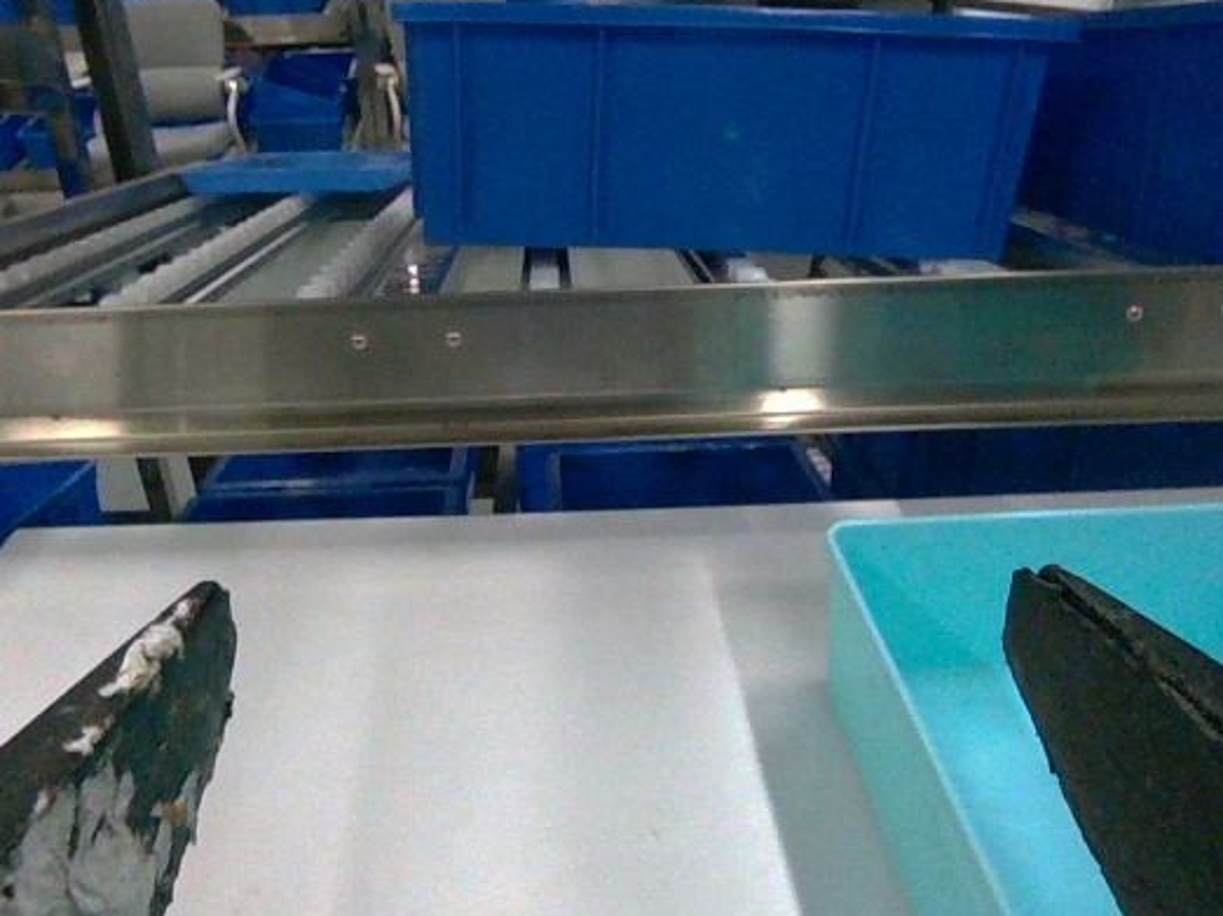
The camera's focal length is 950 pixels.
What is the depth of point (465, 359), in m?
0.567
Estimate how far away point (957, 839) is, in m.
0.325
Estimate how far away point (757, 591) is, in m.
0.572
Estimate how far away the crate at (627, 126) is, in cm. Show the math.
Real span: about 42.9 cm
Edge pixels: (414, 120), (1025, 139)
Span in pixels = sqrt((1025 - 414)^2 + (139 - 120)^2) = 611 px
Distance from the camera = focal length * real span / span in pixels = 950 * 42.9 / 611 = 66.7 cm
